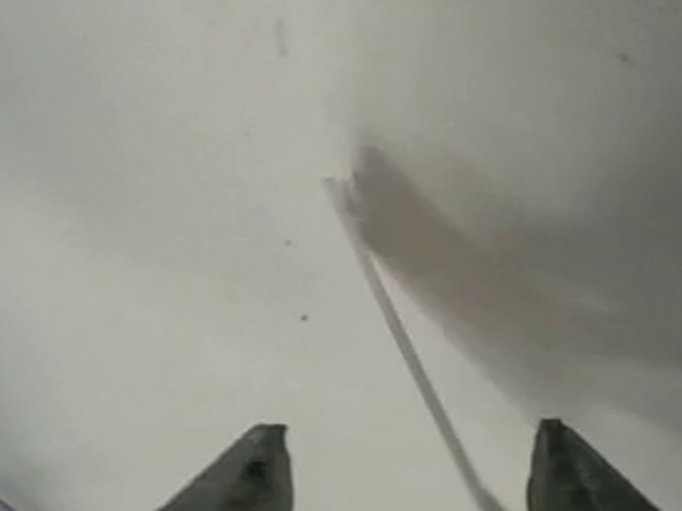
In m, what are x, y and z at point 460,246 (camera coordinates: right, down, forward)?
(0.019, -0.001, 0.165)

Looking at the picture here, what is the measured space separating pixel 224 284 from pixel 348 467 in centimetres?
4.8

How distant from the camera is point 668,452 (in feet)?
0.495

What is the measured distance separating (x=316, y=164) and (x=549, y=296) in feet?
0.166

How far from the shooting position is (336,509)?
246mm

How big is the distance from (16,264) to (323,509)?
0.456 ft

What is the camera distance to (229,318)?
9.44 inches

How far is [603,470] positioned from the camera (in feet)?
0.391

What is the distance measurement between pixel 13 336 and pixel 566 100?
0.283m

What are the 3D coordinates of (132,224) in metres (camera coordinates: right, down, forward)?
(-0.048, -0.007, 0.255)

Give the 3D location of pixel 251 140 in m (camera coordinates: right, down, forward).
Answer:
(-0.016, -0.021, 0.198)

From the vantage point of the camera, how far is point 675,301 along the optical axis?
0.137m

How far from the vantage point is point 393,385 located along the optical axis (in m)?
0.201

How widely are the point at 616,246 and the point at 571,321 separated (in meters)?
0.018

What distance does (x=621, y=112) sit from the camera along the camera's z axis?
13.0cm

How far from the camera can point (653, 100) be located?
0.411ft

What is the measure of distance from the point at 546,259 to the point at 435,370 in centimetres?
4.2

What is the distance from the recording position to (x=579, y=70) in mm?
132
